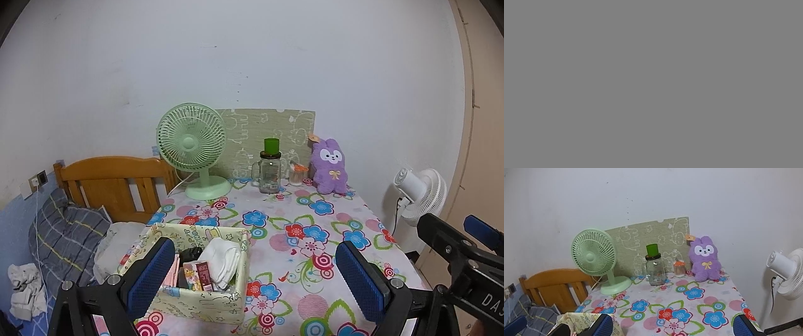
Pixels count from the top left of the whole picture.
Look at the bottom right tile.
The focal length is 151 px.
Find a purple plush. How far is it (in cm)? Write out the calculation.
Pixel: (705, 259)
Endpoints: (691, 262), (717, 256)
Size in pixels = sqrt((717 - 691)^2 + (262 - 256)^2) = 27 px
True size: about 12.6 cm
Depth = focal length * true size / size in pixels = 151 * 12.6 / 27 = 70.5 cm
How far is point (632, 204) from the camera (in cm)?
68.5
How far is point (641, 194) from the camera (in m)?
0.664
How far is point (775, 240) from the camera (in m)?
0.731
